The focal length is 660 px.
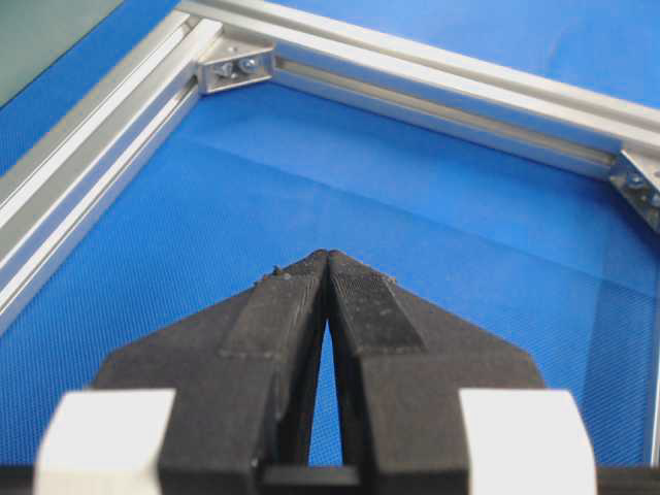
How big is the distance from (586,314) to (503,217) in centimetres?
5.7

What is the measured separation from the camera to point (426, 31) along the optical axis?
15.20 inches

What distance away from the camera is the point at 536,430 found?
6.5 centimetres

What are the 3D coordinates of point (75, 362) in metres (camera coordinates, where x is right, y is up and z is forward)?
(-0.089, -0.044, 0.240)

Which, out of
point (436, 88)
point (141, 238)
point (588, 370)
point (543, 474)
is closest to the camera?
point (543, 474)

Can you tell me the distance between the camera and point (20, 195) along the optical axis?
10.17 inches

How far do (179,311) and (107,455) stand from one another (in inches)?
7.69

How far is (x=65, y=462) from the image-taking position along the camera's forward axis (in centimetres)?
6.2

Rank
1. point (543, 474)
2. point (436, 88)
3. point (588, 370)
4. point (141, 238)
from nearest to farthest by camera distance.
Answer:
point (543, 474), point (588, 370), point (141, 238), point (436, 88)

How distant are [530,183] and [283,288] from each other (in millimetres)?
226

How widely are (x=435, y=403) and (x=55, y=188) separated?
22.9cm

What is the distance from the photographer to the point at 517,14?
402mm

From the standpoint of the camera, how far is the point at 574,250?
28.5 centimetres

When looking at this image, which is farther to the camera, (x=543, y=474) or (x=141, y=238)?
(x=141, y=238)

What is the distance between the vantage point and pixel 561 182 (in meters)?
0.31

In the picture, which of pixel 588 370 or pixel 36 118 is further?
pixel 36 118

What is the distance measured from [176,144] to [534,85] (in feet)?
0.56

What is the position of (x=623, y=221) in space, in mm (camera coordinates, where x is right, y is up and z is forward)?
(138, 10, 296)

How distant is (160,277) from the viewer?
0.869ft

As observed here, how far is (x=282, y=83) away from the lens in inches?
13.40

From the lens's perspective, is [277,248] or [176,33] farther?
[176,33]

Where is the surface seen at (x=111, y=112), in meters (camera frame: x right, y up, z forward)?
(-0.091, 0.057, 0.289)

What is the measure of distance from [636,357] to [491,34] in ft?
0.71
